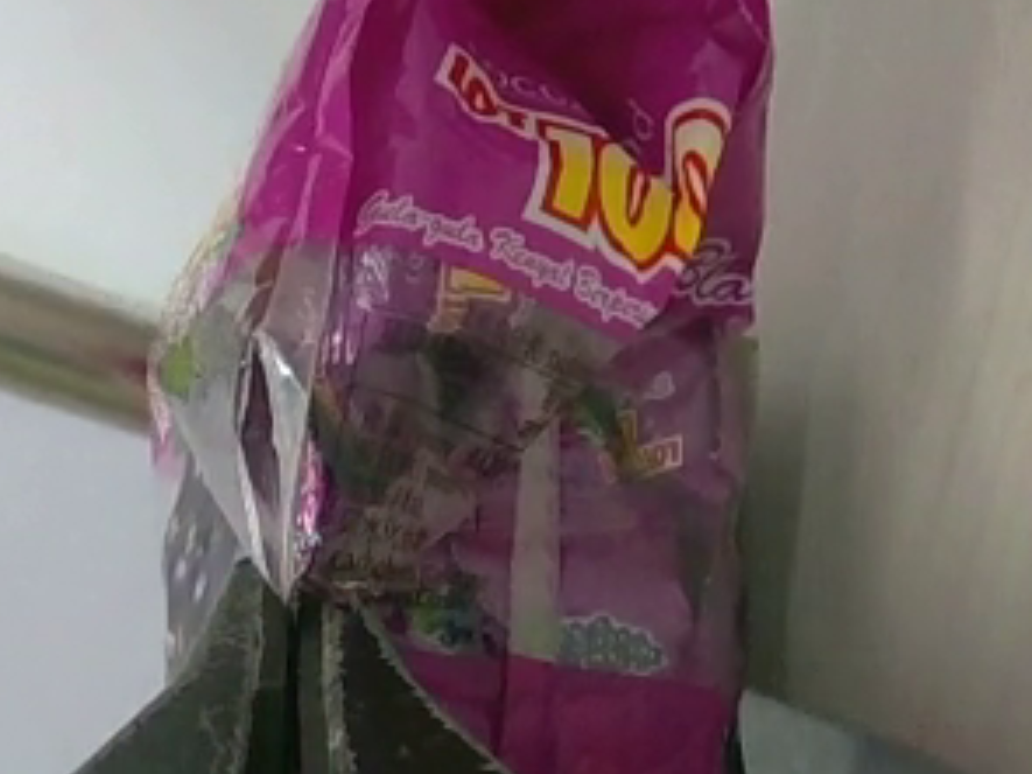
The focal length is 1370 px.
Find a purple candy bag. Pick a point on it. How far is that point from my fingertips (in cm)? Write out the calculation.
Where the fingertips would meet: at (304, 587), depth: about 14.9 cm
Purple candy bag: at (449, 365), depth: about 13.6 cm
Ahead = object depth - fingertip depth = 13.6 - 14.9 = -1.3 cm
Right of the fingertips: about 1.5 cm
Down from the fingertips: about -2.4 cm
Total distance = sqrt(ahead^2 + right^2 + down^2) = sqrt((-1.3)^2 + 1.5^2 + (-2.4)^2) = 3.1 cm
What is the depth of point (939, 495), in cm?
16.9
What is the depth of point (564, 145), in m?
0.141
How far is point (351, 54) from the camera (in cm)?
13.6
